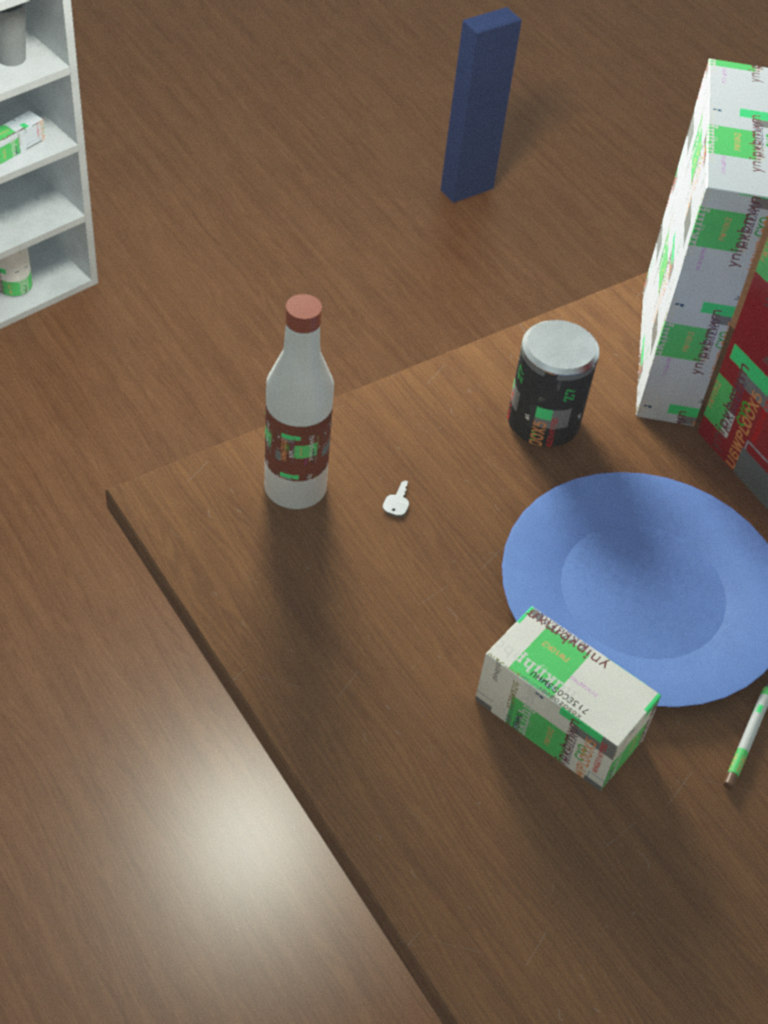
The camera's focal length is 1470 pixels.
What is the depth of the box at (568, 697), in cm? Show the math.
Real size ≈ 14.7 cm
Opposite edges: (495, 645), (636, 747)
Apparent size = √((636 - 495)² + (747 - 645)²) = 174 px
Depth = focal length × real size / apparent size = 1470 × 14.7 / 174 = 124.2 cm
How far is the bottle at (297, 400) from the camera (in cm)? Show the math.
Real size ≈ 5.8 cm
Opposite edges: (266, 400), (332, 402)
Apparent size = √((332 - 266)² + (402 - 400)²) = 66 px
Depth = focal length × real size / apparent size = 1470 × 5.8 / 66 = 129.2 cm
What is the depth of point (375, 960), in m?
2.065
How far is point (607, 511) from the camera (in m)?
1.403
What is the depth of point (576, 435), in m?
1.474
